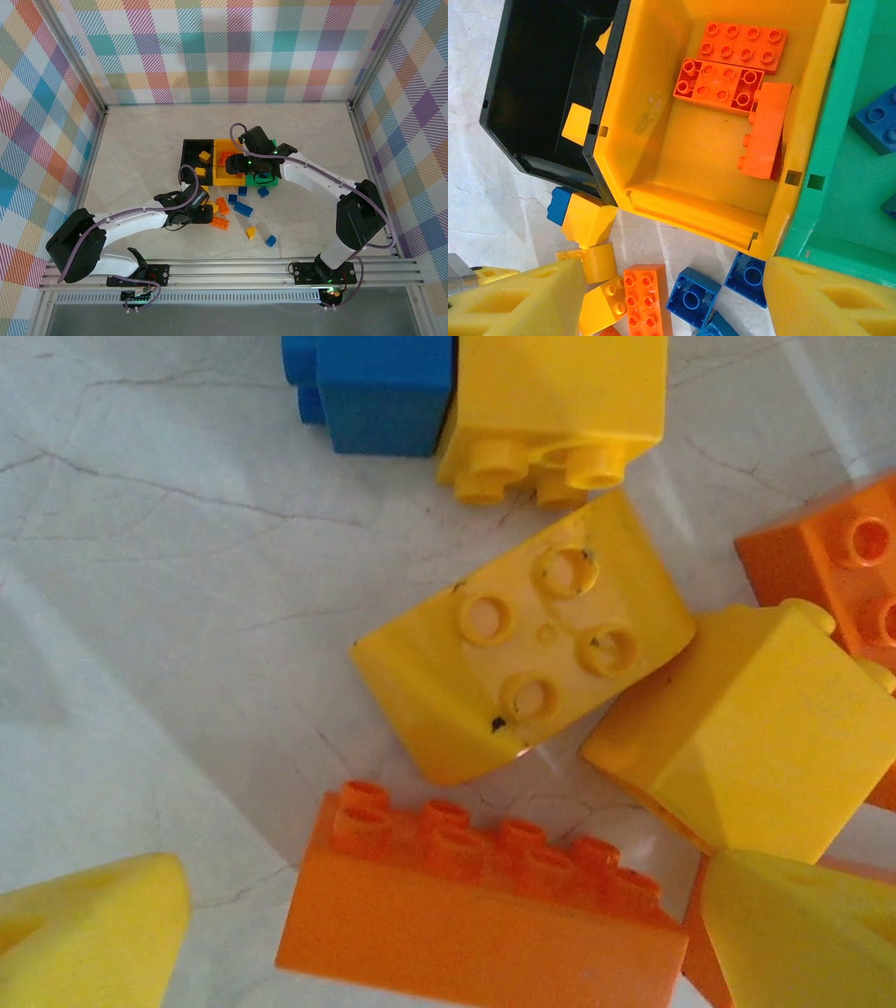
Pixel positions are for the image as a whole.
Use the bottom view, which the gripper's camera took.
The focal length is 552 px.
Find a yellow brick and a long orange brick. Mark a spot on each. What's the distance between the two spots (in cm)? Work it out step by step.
Yellow brick: pixel (525, 659), depth ≈ 9.4 cm
Long orange brick: pixel (476, 926), depth ≈ 8.4 cm
Offset across the image ≈ 4.2 cm
Depth offset = 9.4 - 8.4 = 1.0 cm
Distance = √(offset across the image² + depth offset²) = √(4.2² + 1.0²) = 4.3 cm
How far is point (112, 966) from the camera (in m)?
0.073
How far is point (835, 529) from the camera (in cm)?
10.0
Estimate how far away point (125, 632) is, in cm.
10.5
